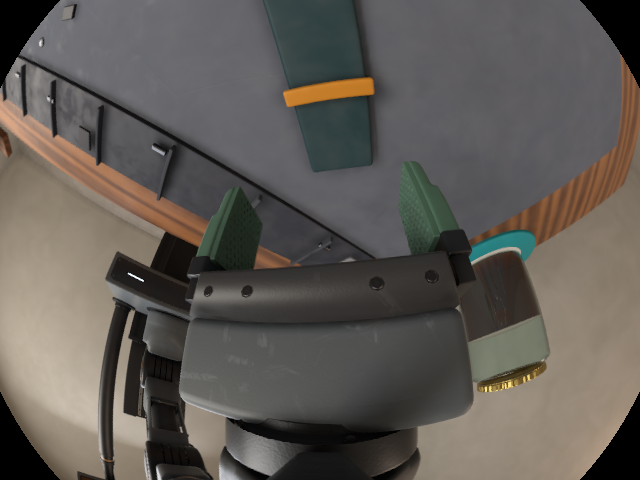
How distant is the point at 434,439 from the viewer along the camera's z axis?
1.162 metres

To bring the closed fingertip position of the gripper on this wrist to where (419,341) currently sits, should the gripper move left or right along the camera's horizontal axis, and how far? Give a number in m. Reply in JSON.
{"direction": "right", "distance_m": 0.025}

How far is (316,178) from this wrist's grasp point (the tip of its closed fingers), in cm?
15.1

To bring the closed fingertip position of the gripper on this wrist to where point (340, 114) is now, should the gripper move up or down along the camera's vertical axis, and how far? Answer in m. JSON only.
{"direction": "up", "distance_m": 0.099}

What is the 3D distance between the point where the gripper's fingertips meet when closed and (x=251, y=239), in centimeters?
5.3

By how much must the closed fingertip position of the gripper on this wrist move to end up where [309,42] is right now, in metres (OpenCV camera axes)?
(-0.011, -0.143, -0.001)

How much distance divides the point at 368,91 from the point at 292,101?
7.2 centimetres

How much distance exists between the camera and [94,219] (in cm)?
118.3

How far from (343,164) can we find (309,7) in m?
0.177

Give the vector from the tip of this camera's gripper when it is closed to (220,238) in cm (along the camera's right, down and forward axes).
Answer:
(-5.1, 2.7, -3.1)

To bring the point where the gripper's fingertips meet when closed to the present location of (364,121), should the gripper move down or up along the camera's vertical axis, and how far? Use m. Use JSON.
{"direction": "up", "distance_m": 0.095}

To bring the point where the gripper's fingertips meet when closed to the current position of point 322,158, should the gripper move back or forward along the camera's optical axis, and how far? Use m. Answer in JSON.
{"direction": "forward", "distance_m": 0.105}

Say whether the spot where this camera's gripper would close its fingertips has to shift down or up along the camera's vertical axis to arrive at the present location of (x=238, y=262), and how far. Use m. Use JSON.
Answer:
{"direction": "down", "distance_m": 0.040}

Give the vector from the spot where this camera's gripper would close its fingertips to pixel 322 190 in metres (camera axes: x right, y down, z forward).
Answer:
(0.002, -0.040, 0.158)

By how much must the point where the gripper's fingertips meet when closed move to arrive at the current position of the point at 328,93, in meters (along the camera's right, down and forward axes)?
(0.006, -0.108, 0.036)

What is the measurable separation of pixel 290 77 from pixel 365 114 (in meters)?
0.083

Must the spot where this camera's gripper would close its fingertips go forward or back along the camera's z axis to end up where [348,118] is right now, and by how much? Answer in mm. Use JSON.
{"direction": "forward", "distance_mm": 63}

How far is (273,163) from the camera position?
0.819 feet

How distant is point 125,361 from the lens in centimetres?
99.5

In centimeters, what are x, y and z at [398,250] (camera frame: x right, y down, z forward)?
(15.6, 2.1, 40.5)
